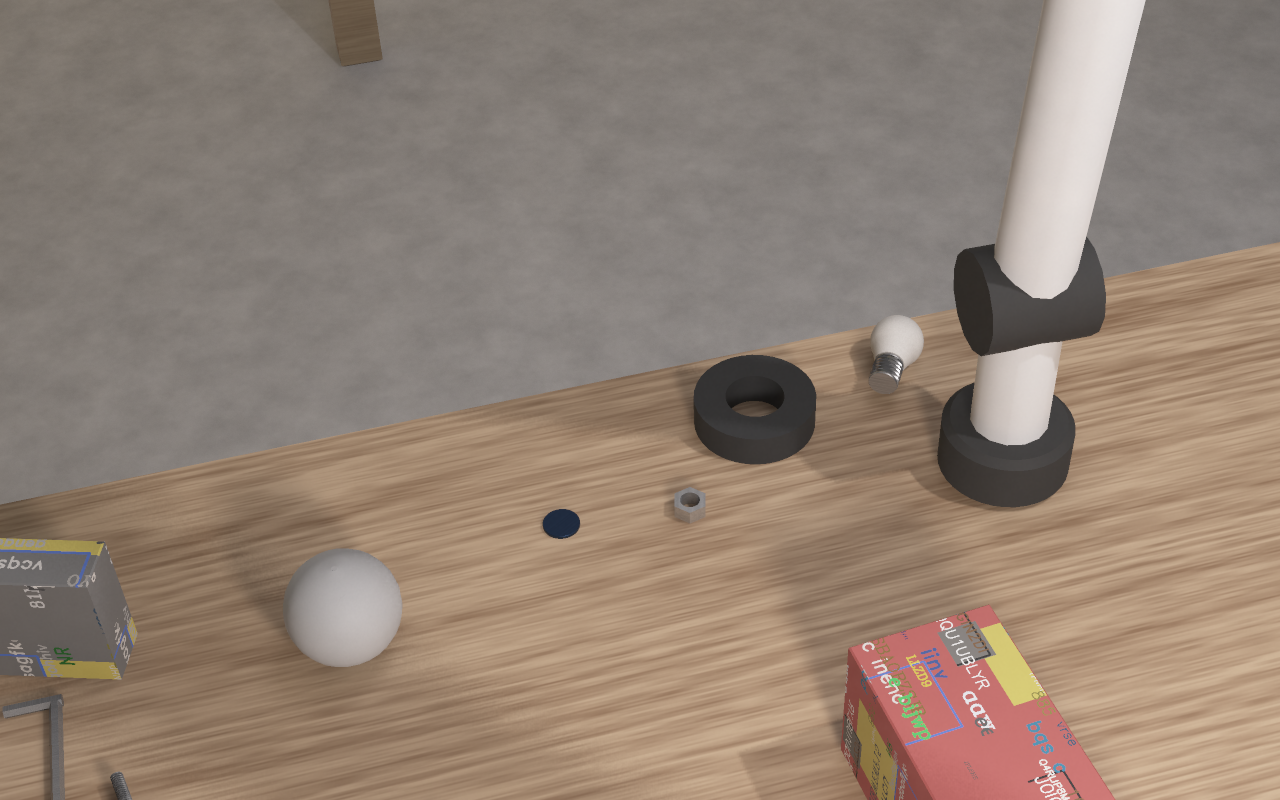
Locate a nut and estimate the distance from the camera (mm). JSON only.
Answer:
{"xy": [689, 498], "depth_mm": 943}

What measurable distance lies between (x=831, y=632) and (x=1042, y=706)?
149mm

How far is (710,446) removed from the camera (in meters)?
0.971

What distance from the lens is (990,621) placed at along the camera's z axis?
2.578 feet

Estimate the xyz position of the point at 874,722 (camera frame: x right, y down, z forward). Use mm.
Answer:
(100, 138, 770)

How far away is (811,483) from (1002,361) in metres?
0.128

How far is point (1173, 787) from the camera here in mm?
811

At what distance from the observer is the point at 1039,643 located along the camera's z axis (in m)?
0.872

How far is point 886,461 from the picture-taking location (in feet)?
3.161

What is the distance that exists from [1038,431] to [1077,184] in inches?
6.57

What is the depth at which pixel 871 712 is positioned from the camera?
771 mm

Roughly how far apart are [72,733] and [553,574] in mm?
243

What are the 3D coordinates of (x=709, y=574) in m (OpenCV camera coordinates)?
(0.035, 0.088, 0.910)

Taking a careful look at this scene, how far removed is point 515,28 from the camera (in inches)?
96.72

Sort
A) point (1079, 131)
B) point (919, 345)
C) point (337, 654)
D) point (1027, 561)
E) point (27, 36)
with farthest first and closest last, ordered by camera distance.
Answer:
point (27, 36)
point (919, 345)
point (1027, 561)
point (337, 654)
point (1079, 131)

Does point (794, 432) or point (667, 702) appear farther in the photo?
point (794, 432)

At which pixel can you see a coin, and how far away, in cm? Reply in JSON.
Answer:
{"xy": [561, 523], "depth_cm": 93.6}

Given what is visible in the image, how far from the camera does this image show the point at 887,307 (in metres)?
2.015

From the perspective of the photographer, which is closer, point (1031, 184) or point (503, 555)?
point (1031, 184)
